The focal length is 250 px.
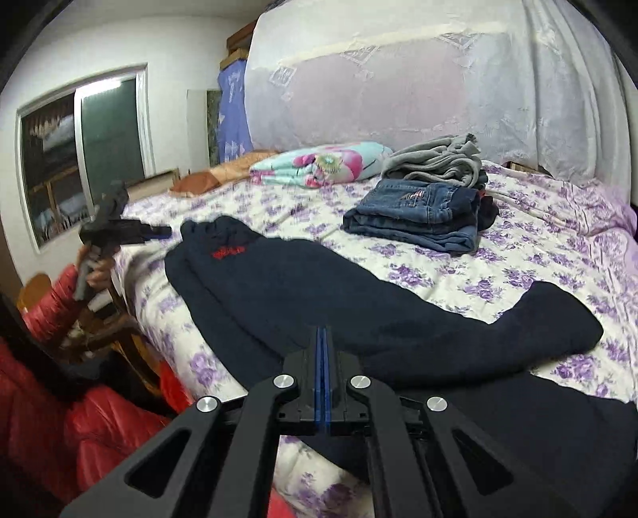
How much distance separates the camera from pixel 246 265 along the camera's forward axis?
0.288 metres

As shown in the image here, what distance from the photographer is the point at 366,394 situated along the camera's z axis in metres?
0.071

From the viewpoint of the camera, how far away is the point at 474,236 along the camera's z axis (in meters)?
0.328

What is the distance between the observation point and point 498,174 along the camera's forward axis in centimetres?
58.6

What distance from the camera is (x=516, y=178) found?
1.803 ft

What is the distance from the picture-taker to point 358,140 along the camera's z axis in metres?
0.980

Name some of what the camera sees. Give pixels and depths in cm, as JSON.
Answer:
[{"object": "navy pants", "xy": [358, 303], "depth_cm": 21.7}]

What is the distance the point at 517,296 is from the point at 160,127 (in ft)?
6.982

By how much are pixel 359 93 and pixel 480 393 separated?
43.90 inches

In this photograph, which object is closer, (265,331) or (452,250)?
(265,331)

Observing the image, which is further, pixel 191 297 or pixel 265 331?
pixel 191 297

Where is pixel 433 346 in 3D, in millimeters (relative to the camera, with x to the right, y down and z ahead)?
(82, 54, 159)

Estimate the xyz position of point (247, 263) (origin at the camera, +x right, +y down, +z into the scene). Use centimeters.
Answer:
(-8.9, -0.9, 29.1)

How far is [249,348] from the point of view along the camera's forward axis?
192 mm

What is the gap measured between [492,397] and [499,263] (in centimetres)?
25.0

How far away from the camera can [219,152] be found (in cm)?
166.4

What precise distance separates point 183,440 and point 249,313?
16.9cm

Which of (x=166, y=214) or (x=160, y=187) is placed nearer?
(x=166, y=214)
